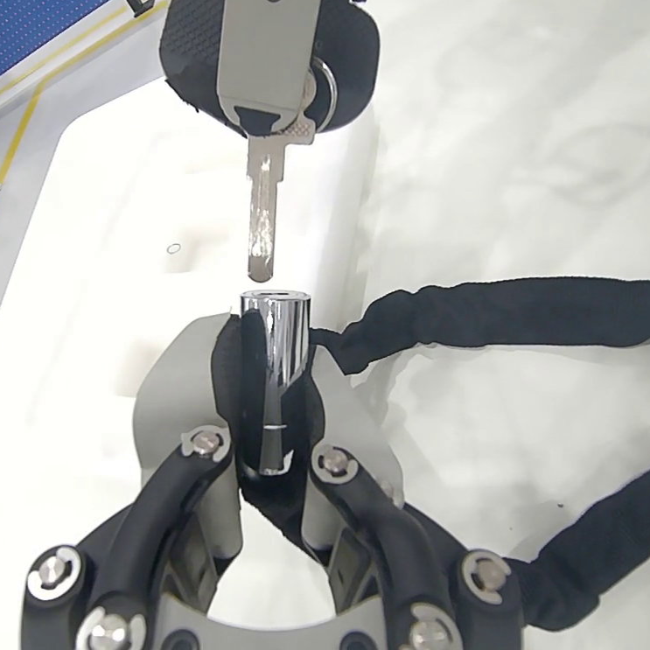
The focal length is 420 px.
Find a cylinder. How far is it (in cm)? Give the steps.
Position in the image: (272, 318)
Edges: (275, 290), (275, 475)
Size in pixels = 475 - 290 = 185 px
Physical size ~ 4.8 cm
Depth = focal length * physical size / size in pixels = 420 * 4.8 / 185 = 10.9 cm
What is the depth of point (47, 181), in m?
0.492
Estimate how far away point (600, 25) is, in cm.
28.3
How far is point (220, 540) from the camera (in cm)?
9.0
